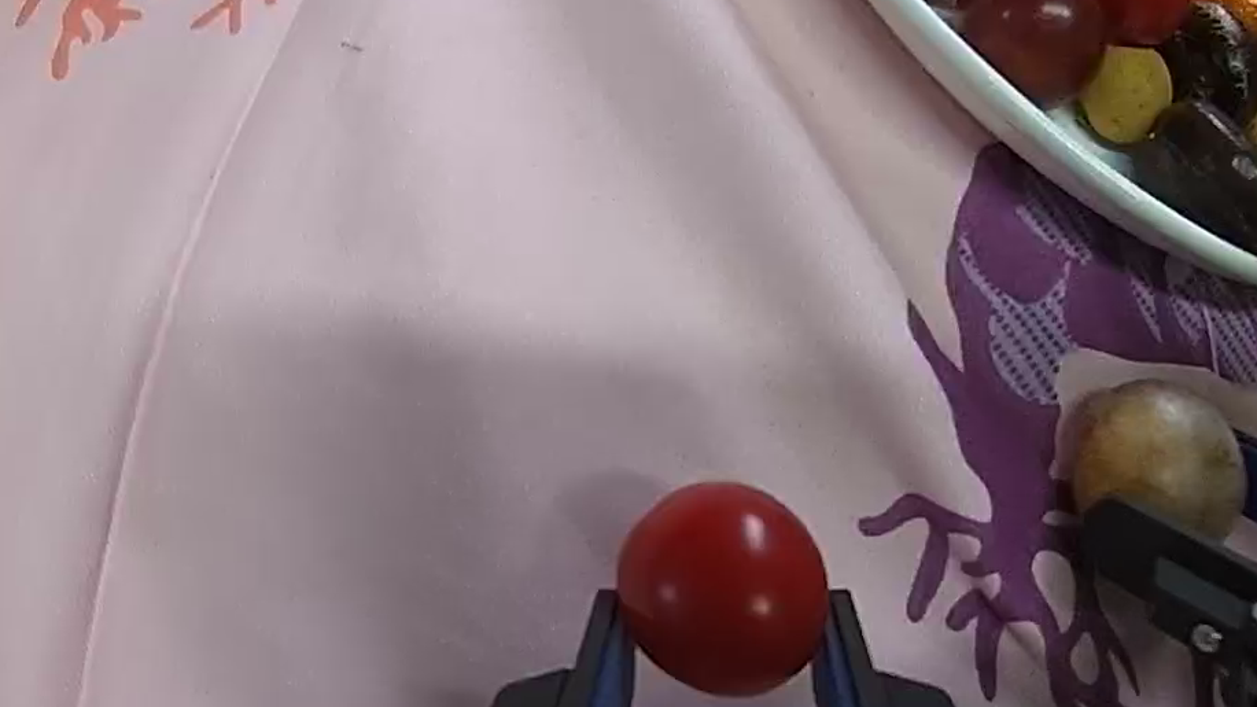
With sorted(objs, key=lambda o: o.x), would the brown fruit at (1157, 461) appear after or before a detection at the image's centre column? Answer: after
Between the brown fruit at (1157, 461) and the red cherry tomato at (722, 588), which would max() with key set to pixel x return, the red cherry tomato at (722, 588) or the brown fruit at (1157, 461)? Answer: the brown fruit
